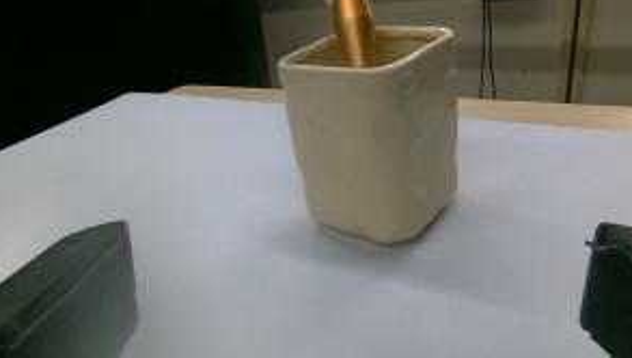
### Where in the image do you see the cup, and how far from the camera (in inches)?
(x=374, y=143), 10 inches

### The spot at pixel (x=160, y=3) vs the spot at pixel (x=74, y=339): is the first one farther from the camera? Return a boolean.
true

